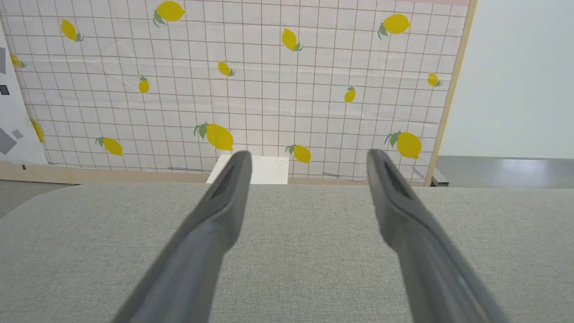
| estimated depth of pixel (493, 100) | 100 cm. |
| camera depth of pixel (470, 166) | 115 cm. |
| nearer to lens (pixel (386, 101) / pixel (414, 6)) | Pixel (414, 6). |
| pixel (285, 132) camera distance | 89 cm. |
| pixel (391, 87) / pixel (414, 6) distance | 21 cm. |
